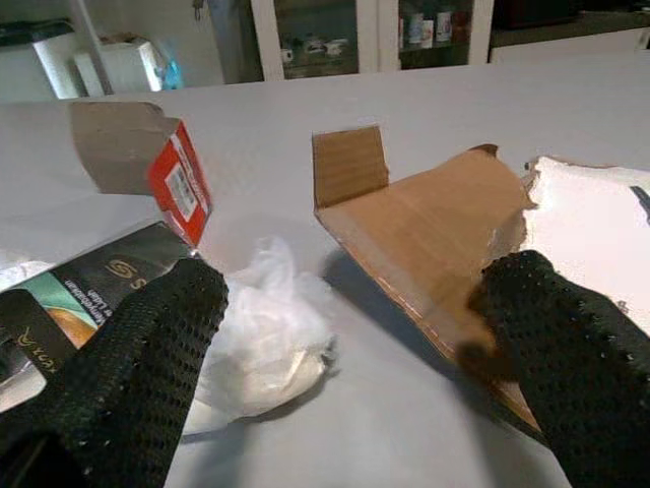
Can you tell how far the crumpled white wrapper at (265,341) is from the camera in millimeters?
126 millimetres
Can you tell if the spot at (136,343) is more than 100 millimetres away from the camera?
nope
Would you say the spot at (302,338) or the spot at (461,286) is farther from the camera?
the spot at (461,286)
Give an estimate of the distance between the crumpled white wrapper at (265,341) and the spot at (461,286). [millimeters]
80 millimetres
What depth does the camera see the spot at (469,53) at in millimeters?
1207 millimetres
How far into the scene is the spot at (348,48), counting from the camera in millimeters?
1189 millimetres
